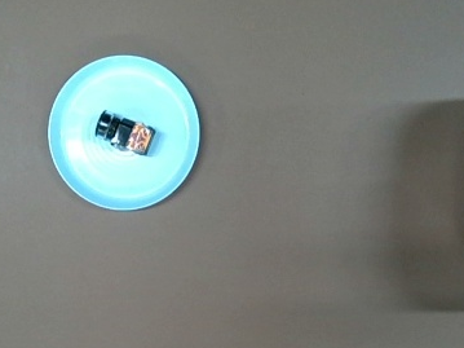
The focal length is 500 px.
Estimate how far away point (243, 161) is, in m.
0.62
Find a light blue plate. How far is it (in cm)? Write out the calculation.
Position in the image: (133, 87)
Edge pixels: (123, 56), (123, 210)
Size in pixels = 210 − 56 = 154 px
Real size ≈ 18.6 cm
Depth = focal length × real size / size in pixels = 500 × 18.6 / 154 = 60.4 cm
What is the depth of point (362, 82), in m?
0.60
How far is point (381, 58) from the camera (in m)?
0.60
